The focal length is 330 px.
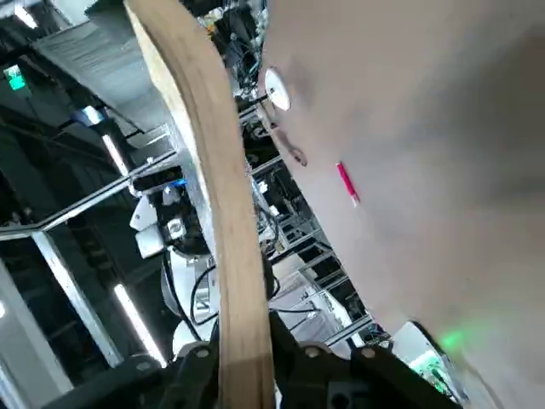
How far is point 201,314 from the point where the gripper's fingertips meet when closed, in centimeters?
35.1

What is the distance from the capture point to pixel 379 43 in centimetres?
46.4

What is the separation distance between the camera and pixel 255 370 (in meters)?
0.101

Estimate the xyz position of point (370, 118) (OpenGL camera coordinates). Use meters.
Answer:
(0.177, 0.159, -0.600)

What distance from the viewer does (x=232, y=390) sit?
99mm

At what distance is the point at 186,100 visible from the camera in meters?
0.098

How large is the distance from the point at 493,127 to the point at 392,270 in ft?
2.122

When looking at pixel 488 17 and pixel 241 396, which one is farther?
pixel 488 17

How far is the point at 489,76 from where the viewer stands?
0.327 meters

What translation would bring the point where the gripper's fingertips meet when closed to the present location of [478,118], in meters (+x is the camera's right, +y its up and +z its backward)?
(0.238, 0.153, -0.212)

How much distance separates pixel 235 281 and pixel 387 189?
642mm

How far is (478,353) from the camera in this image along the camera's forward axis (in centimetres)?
68.9

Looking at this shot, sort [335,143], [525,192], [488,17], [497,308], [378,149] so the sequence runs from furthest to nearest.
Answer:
[335,143] → [378,149] → [497,308] → [525,192] → [488,17]

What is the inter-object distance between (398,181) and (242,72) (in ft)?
2.855

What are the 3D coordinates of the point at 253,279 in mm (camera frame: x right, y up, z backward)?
(-6, -23, -103)

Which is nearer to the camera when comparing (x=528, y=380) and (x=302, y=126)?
(x=528, y=380)

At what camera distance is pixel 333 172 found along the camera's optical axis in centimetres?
98.8

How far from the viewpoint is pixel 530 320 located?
0.466 metres

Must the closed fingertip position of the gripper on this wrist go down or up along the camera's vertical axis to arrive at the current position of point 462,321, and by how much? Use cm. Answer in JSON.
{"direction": "down", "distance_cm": 18.6}

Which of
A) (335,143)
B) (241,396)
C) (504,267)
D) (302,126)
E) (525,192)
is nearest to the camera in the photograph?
(241,396)

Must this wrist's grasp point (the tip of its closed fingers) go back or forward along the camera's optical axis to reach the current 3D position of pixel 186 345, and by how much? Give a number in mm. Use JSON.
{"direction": "back", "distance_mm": 34}

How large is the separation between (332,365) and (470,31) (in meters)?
0.358

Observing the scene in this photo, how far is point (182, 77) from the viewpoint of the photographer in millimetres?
98

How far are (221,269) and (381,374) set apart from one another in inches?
2.17

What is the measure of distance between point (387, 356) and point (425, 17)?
391 millimetres

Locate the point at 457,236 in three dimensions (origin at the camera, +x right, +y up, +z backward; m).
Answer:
(0.298, -0.049, -0.531)

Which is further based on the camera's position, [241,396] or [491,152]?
[491,152]
